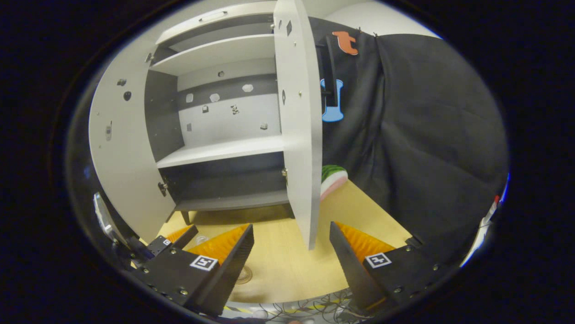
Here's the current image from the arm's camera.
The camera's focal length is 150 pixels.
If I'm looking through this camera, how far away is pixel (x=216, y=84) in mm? 527
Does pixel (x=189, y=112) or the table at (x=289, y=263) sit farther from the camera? pixel (x=189, y=112)
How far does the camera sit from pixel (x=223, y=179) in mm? 697
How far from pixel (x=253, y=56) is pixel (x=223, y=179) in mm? 702
